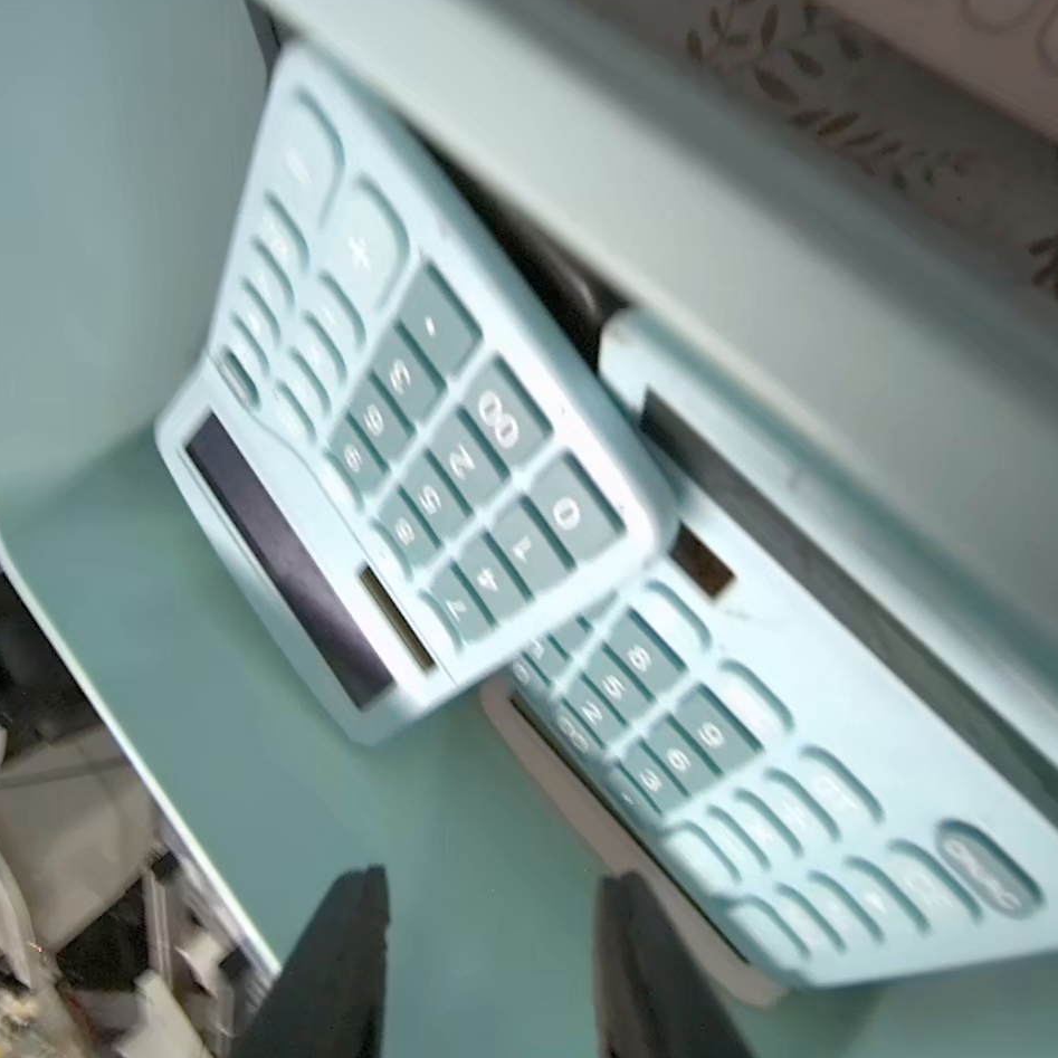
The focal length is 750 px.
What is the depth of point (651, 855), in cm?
22.2
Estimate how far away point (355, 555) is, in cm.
20.7
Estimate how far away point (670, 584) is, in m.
0.16
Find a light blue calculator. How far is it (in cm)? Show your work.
Pixel: (422, 484)
Edge pixels: (236, 223), (530, 641)
Apparent span = √((530 - 236)² + (641 - 223)²) = 511 px
Actual span ≈ 11.6 cm
Distance from the camera = focal length × actual span / apparent span = 750 × 11.6 / 511 = 17.0 cm
